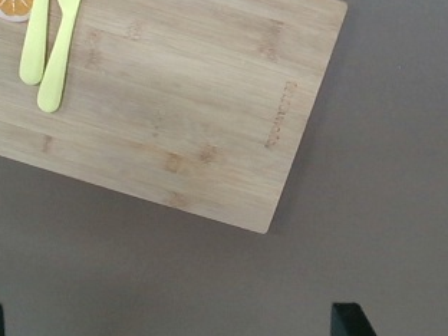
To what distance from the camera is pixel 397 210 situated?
572 mm

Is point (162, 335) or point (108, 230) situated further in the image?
point (162, 335)

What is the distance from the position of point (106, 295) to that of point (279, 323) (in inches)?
7.26

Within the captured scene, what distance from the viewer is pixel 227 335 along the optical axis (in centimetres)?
61.6

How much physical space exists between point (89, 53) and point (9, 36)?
7.6 cm

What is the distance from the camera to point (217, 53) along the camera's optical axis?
0.51 metres

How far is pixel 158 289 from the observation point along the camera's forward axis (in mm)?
598

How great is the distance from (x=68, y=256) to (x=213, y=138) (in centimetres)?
20.0

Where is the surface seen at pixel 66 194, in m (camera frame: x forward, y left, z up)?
(0.562, 0.159, -0.026)

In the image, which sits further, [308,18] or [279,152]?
[279,152]

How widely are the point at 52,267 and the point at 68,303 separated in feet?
0.14

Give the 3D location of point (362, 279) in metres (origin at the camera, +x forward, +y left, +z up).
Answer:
(0.596, -0.143, -0.114)

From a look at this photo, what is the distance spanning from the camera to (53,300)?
0.60 metres

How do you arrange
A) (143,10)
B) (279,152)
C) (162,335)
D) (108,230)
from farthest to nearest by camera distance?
1. (162,335)
2. (108,230)
3. (279,152)
4. (143,10)

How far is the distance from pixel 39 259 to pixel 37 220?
43 millimetres

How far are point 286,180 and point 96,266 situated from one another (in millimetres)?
216

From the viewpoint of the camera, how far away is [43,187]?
56.0cm

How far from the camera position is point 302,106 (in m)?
0.52

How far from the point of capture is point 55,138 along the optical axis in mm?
532

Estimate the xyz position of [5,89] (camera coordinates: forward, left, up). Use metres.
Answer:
(0.515, 0.208, 0.074)

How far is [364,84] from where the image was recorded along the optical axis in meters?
0.53

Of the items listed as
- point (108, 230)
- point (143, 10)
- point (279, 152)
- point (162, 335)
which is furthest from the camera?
point (162, 335)

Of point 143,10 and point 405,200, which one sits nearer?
point 143,10
